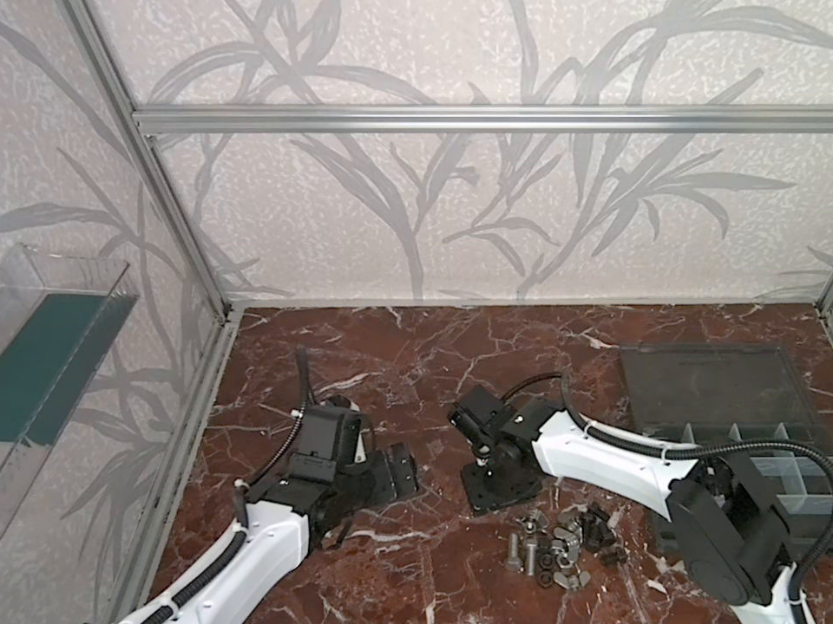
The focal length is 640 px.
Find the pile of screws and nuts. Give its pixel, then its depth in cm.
(559, 550), 91.2 cm
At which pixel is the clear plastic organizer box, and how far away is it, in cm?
(698, 396), 110.4 cm
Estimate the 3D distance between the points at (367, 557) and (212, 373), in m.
0.49
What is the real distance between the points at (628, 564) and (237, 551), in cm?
56.9
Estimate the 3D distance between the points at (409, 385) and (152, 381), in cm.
42.4
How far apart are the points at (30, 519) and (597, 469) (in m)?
0.69
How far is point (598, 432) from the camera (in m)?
0.66
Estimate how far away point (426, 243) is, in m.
1.17
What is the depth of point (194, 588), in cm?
47.8
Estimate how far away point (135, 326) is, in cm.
101.4
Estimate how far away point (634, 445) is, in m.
0.62
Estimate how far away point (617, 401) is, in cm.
109.0
